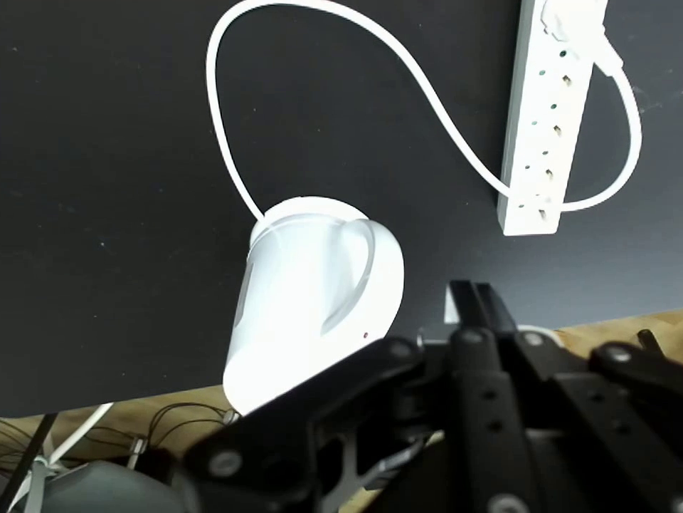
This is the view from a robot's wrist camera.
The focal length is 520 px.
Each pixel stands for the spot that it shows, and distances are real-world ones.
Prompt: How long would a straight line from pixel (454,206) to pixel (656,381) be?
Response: 408 mm.

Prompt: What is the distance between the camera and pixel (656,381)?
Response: 106 mm.

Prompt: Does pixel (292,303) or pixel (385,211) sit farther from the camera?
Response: Pixel (385,211).

